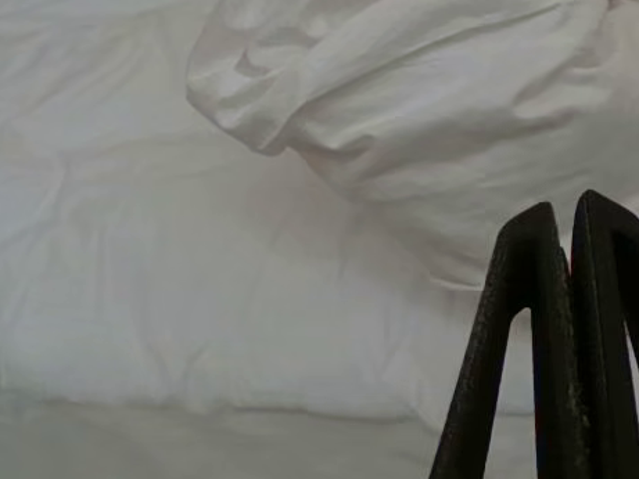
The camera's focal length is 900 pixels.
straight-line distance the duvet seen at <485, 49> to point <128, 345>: 0.256 m.
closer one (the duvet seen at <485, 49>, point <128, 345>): The duvet seen at <485, 49>.
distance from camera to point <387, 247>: 0.486 m.
